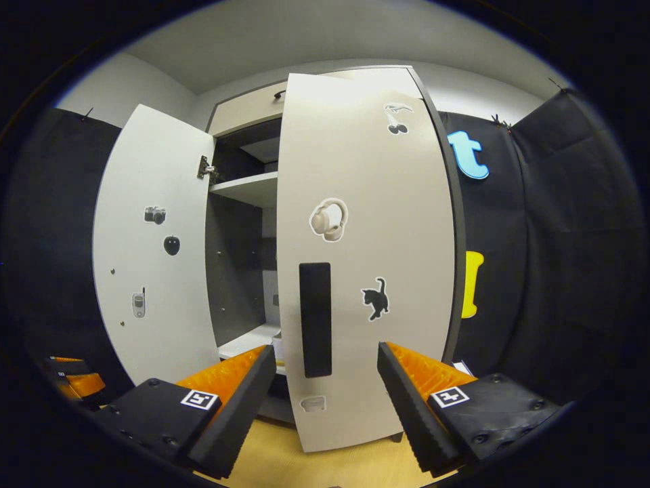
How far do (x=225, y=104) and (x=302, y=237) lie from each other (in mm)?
503

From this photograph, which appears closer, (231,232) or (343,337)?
(343,337)

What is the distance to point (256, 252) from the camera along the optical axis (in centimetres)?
64.6

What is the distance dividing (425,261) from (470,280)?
2.098ft

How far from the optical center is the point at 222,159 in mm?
462

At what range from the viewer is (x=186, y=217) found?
0.37 metres

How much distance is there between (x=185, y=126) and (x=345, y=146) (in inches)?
14.10

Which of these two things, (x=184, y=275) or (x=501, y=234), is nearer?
(x=184, y=275)

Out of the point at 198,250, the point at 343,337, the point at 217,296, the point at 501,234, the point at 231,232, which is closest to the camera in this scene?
the point at 343,337

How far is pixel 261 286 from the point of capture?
26.03 inches

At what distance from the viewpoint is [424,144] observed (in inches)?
11.48

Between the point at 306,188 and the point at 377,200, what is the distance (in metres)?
0.10

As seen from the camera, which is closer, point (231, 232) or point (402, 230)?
point (402, 230)

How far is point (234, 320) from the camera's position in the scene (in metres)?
0.51

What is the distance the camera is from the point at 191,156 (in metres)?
0.36

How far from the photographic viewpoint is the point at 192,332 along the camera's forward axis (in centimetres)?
35.5

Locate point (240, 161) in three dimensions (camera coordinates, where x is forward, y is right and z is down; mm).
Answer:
(535, -237, -264)

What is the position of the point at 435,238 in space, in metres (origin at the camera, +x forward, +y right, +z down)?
(0.285, 0.159, -0.009)

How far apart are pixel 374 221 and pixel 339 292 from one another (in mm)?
115

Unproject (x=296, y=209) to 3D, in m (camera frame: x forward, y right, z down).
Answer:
(0.267, -0.036, -0.050)

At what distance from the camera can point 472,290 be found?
0.72 metres

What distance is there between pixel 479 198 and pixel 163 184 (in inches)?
40.61

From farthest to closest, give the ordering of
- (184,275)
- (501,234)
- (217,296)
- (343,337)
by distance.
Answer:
(501,234)
(217,296)
(184,275)
(343,337)
